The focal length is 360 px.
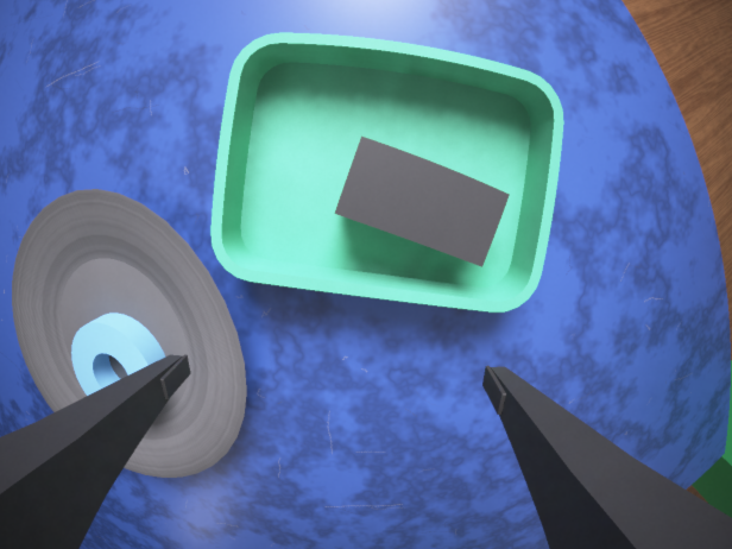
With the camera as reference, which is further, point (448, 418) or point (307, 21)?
point (448, 418)

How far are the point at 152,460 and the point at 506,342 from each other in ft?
0.827

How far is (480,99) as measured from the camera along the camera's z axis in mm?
165

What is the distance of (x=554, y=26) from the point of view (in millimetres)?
156

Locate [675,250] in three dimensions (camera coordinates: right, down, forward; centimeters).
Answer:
(21.4, -1.7, 18.4)

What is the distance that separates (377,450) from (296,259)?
0.133 metres

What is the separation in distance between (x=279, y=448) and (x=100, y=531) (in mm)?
305

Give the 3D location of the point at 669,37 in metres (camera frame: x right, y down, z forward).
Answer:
(0.931, -0.728, 0.649)

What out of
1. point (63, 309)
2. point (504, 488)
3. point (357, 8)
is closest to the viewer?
point (357, 8)

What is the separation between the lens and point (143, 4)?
15.1cm

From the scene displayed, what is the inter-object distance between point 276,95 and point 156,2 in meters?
0.114

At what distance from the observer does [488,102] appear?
6.52 inches

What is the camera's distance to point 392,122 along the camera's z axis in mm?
169

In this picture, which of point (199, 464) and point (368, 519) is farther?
point (368, 519)

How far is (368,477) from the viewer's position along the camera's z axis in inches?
8.65

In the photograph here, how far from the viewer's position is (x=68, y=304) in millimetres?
190

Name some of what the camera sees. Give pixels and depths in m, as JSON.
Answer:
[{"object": "tray", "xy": [406, 106], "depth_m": 0.167}, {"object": "plate", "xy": [147, 285], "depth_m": 0.186}, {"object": "block", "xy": [421, 201], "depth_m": 0.145}]

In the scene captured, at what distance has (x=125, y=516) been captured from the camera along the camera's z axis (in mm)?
243
